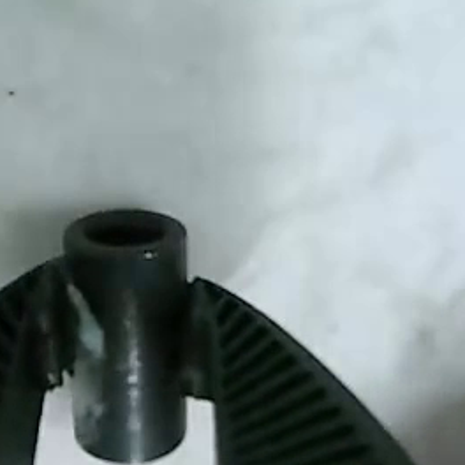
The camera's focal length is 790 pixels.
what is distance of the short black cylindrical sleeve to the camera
Approx. 0.120 m
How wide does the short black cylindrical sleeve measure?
Approx. 0.018 m
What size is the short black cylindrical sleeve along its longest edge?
Approx. 0.041 m
